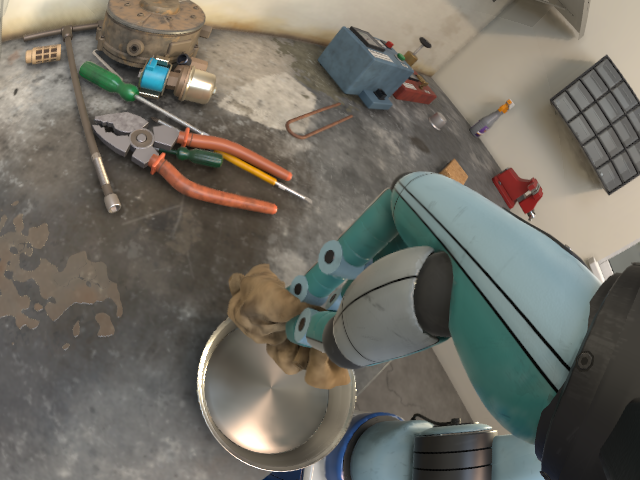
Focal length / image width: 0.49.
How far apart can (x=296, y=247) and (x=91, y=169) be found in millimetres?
252

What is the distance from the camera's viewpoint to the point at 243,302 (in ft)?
0.662

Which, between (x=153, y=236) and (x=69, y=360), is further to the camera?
(x=153, y=236)

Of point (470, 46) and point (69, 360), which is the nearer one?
point (69, 360)

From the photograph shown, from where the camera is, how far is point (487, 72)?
41.74 inches

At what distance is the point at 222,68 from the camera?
45.5 centimetres

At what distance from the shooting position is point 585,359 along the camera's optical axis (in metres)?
0.040

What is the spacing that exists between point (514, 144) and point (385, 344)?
4.390 feet

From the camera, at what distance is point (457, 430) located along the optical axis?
0.346 m

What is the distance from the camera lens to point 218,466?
0.213 metres

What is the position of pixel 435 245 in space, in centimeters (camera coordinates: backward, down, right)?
(-9.2, 0.2, 3.5)

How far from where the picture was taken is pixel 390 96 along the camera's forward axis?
790 mm

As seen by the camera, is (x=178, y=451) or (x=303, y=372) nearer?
(x=178, y=451)

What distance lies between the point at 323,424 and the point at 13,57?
2.022 ft

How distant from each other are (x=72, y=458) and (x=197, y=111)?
41.9cm

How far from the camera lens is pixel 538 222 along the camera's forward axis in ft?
3.652

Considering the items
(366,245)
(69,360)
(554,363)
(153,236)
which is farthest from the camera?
(153,236)

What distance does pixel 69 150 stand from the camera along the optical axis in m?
0.256

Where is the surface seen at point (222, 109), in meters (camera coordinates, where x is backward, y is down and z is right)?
(-0.410, -0.187, -0.140)

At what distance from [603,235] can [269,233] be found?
1.335m

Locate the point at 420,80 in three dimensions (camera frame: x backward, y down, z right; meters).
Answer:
(-0.899, -0.519, 0.327)

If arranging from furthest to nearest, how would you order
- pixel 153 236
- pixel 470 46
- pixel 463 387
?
pixel 463 387 > pixel 470 46 > pixel 153 236

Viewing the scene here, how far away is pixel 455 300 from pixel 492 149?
4.450ft
